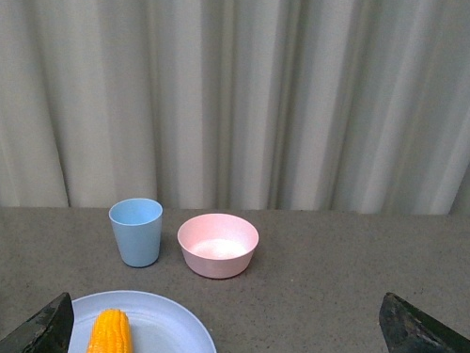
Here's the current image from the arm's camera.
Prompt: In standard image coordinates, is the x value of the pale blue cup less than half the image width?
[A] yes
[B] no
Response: A

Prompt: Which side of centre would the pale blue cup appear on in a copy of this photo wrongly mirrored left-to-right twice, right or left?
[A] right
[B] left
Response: B

